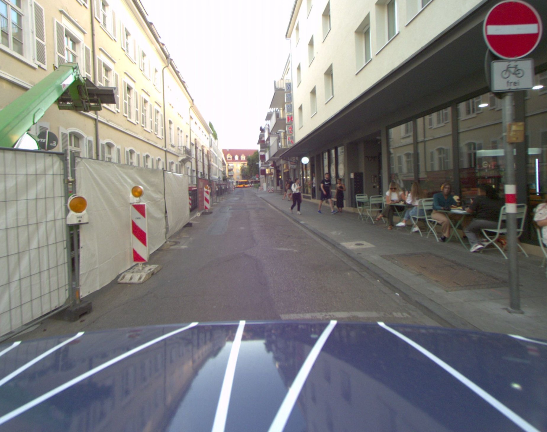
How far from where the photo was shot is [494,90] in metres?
2.80

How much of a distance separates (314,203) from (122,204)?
15.3 m

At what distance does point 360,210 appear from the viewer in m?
9.99

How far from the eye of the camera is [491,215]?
507 cm

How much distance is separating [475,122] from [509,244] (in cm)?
663

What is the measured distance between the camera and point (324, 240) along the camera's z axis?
767cm

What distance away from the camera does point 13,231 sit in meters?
2.44

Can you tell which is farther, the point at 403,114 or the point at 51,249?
the point at 403,114

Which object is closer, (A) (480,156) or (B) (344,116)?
(B) (344,116)

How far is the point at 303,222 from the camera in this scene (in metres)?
10.8

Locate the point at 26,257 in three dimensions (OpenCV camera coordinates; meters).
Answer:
(-2.58, 0.44, 2.59)

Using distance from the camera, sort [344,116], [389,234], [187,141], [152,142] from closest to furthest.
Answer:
[389,234]
[344,116]
[152,142]
[187,141]

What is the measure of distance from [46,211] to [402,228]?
7486 millimetres

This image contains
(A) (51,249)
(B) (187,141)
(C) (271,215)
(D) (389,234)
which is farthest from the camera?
(B) (187,141)

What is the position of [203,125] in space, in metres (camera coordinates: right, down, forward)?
(-13.15, -16.72, 47.30)

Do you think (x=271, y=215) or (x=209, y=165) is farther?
(x=209, y=165)

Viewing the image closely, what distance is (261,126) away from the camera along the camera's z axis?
44.8 m

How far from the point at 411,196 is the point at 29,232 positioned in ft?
25.1

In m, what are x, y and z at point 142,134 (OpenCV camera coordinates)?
(-9.12, -5.65, 17.23)

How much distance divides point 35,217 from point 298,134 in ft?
65.9

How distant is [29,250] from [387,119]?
31.0ft

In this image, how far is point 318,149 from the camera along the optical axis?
654 inches

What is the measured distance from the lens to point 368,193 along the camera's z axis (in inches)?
478
